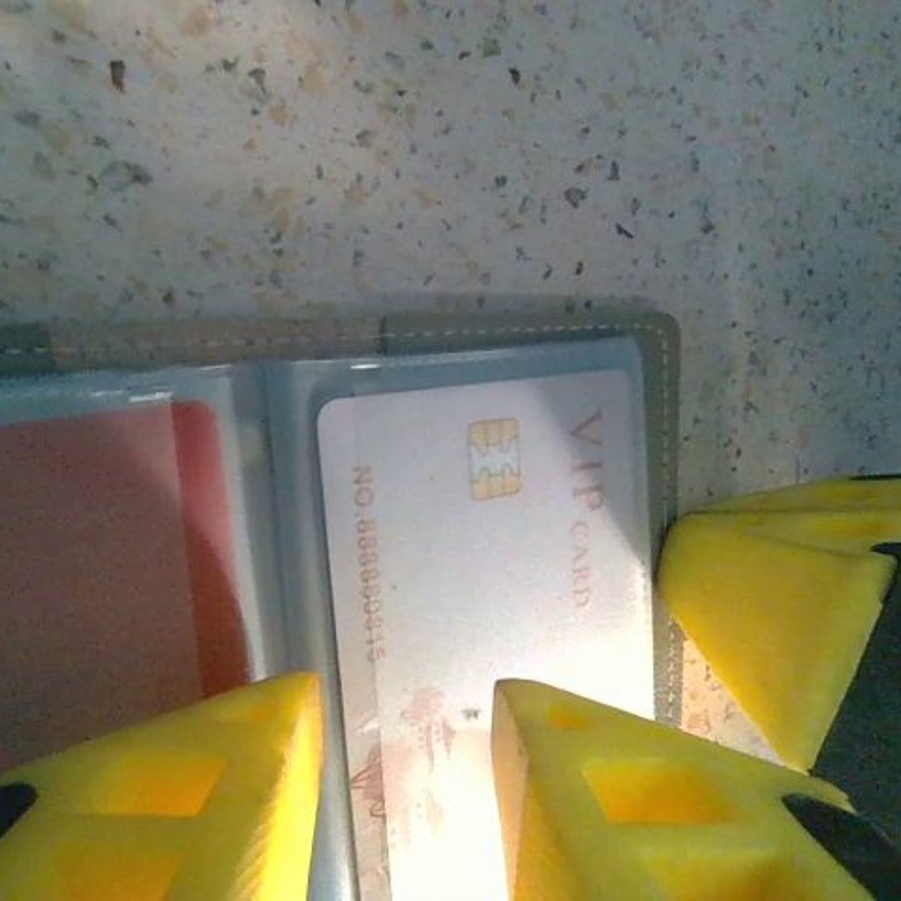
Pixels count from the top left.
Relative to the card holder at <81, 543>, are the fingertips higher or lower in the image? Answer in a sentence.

In the image, the fingertips appear lower than the card holder at <81, 543>.

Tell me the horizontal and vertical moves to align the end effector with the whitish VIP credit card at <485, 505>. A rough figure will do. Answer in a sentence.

Getting the TCP in line with the whitish VIP credit card takes 12 mm right and 15 mm up.

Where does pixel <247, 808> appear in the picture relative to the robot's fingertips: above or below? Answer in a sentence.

Pixel <247, 808> appears below the robot's fingertips in the picture.

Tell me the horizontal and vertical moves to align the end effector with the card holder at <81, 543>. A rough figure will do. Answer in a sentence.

Getting the TCP in line with the card holder at <81, 543> takes 40 mm left and 22 mm up.

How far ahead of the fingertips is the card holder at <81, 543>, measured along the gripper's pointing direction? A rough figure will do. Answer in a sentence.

Moving straight along its axis, the tool tip reaches the level of the card holder at <81, 543> after 6 mm.

